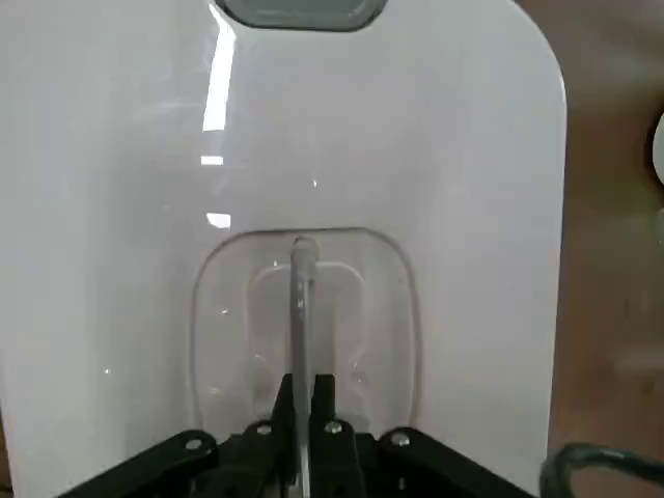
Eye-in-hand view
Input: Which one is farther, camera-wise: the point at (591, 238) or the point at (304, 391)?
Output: The point at (591, 238).
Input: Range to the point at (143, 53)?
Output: 5.2 inches.
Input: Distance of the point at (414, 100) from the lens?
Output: 5.8 inches.
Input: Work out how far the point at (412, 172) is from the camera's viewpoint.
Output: 6.0 inches.
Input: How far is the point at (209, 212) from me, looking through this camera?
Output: 5.8 inches.
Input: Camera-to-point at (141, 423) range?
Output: 5.9 inches.
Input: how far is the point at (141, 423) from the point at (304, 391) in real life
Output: 2.6 inches.
